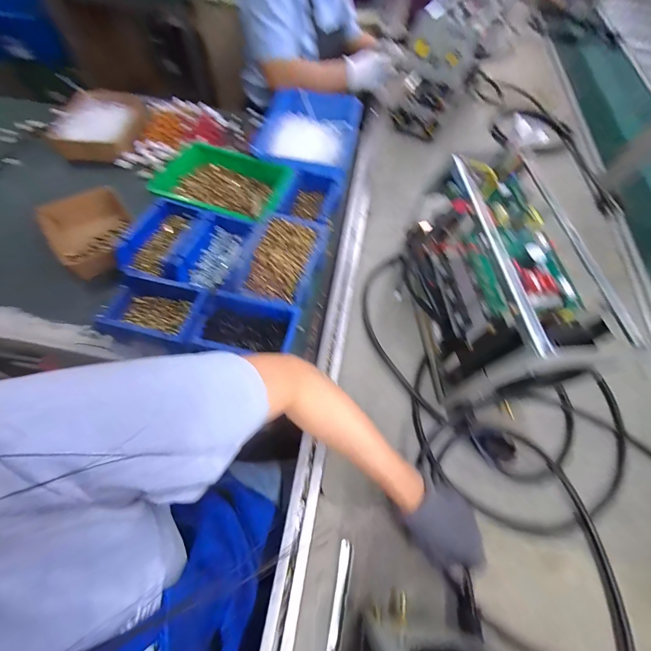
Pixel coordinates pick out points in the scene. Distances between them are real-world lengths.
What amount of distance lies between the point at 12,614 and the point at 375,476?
0.28 meters

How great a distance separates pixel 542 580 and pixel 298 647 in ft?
1.07

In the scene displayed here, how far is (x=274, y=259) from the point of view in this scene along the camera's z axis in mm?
518

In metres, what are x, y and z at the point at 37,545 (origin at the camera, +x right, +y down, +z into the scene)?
(-0.135, 0.103, 0.140)

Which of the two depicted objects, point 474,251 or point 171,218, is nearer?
point 474,251

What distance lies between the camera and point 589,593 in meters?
0.38

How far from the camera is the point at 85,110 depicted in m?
0.77

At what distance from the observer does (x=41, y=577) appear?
13.8 centimetres

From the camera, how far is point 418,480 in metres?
0.36

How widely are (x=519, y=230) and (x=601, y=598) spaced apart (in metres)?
0.49

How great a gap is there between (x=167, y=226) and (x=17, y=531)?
54.9 centimetres

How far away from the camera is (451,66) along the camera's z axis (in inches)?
28.72

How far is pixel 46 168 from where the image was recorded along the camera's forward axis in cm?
72.9

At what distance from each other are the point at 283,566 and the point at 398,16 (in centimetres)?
199.0

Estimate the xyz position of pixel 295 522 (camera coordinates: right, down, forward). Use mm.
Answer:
(-42, 278, 422)

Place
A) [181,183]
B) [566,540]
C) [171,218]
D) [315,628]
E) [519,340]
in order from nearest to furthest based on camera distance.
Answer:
1. [519,340]
2. [315,628]
3. [566,540]
4. [171,218]
5. [181,183]

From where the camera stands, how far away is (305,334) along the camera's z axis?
518 mm

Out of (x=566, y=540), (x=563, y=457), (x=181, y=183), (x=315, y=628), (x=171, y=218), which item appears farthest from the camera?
(x=181, y=183)

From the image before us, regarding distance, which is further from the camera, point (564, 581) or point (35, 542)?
point (564, 581)

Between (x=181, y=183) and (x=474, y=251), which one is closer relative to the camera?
(x=474, y=251)

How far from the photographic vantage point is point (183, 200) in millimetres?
578

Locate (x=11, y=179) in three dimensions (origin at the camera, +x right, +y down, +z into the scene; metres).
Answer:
(-0.796, -0.370, 0.759)

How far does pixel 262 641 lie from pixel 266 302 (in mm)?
434
